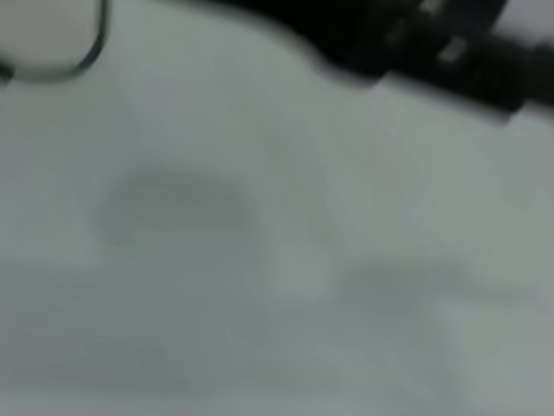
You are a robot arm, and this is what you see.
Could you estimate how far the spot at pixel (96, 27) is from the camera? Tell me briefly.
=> About 574 mm from the camera.
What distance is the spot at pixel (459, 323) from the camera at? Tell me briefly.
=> The camera is 487 mm from the spot at pixel (459, 323).
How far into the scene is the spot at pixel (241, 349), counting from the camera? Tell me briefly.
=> About 456 mm.
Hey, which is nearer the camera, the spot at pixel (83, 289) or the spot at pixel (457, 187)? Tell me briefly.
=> The spot at pixel (83, 289) is nearer the lens.
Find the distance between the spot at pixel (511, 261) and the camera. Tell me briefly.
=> 519 mm or so.
